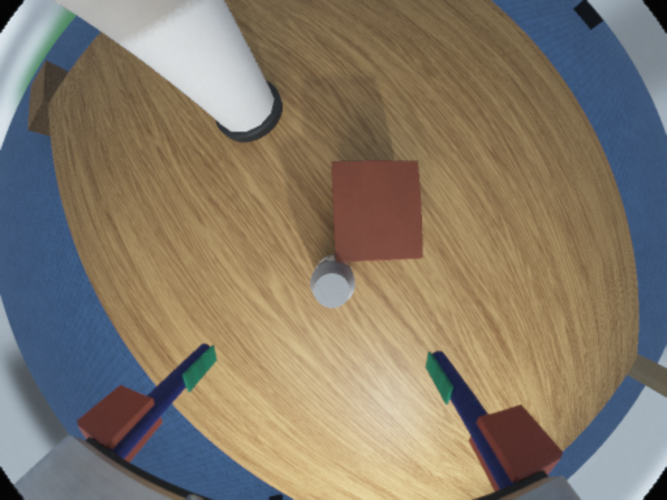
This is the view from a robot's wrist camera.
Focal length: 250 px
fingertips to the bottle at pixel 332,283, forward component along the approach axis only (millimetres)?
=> 100 mm along the approach axis.
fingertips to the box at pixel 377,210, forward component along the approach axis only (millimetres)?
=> 116 mm along the approach axis.
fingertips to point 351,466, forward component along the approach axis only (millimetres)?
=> 177 mm along the approach axis.
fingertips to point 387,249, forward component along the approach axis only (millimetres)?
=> 115 mm along the approach axis.
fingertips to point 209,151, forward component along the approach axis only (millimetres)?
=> 196 mm along the approach axis.
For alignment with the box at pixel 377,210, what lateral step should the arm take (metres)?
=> Roughly 0.042 m to the right for the box at pixel 377,210.
